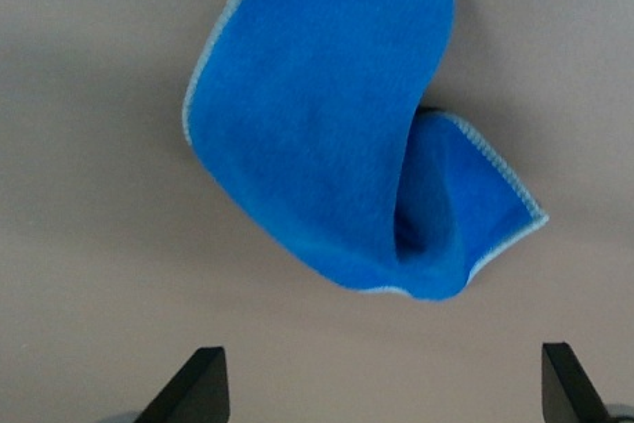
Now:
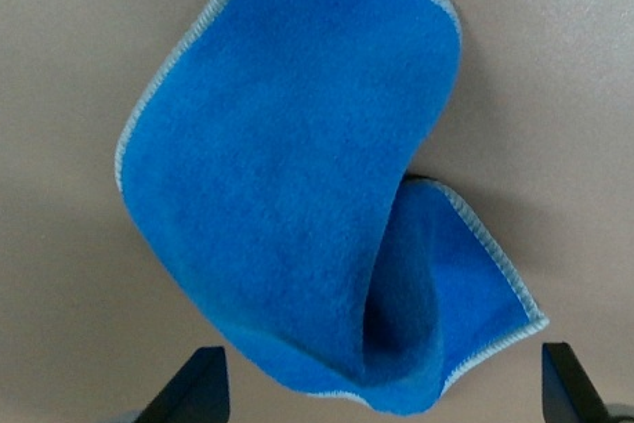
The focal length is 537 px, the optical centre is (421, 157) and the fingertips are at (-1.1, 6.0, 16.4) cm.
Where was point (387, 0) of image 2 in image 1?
out of view
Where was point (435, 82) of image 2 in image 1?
[434, 34]
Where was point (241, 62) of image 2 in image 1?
[273, 31]
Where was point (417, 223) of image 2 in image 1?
[432, 148]
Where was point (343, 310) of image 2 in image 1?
[378, 222]
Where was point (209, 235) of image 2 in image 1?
[269, 175]
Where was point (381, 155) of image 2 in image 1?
[395, 101]
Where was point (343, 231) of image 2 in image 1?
[371, 163]
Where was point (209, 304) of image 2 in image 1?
[276, 228]
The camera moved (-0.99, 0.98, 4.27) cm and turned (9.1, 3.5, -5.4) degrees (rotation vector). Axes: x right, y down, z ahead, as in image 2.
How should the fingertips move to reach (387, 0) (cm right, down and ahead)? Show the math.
Match in image 1: out of view, so can't triangulate
Estimated depth ~ 18.7 cm
Right of the camera = (x - centre x) * depth / focal length = (387 - 421) * 18.7 / 537 = -1.2 cm
Down from the camera = (y - centre y) * depth / focal length = (0 - 157) * 18.7 / 537 = -5.5 cm
From the fingertips = (right, down, depth) - fingertips = (-1.2, -5.5, 18.7) - (-1.1, 6.0, 16.4) = (-0.1, -11.5, 2.3) cm
Between the fingers? no
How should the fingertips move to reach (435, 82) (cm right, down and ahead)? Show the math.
Match in image 1: (434, 34)
Lens distortion: small
Without the rotation = (434, 34) rotated by (-9.1, -3.5, 5.4) degrees = (409, 121)
Shift in y = 121 - 82 = 39 px
Pixels from centre = 121 - 157 = -36 px
Depth = (focal length * move down - pixels from centre * move ahead) / shift = (537 * 0.98 - (-36) * 4.27) / 39 = (526.26 - (-153.72)) / 39 = 679.98 / 39 = 17.4 cm
Right of the camera = (x - centre x) * depth / focal length = (435 - 421) * 17.4 / 537 = 0.5 cm
Down from the camera = (y - centre y) * depth / focal length = (82 - 157) * 17.4 / 537 = -2.4 cm
From the fingertips = (right, down, depth) - fingertips = (0.5, -2.4, 17.4) - (-1.1, 6.0, 16.4) = (1.6, -8.4, 1.0) cm
Between the fingers? no
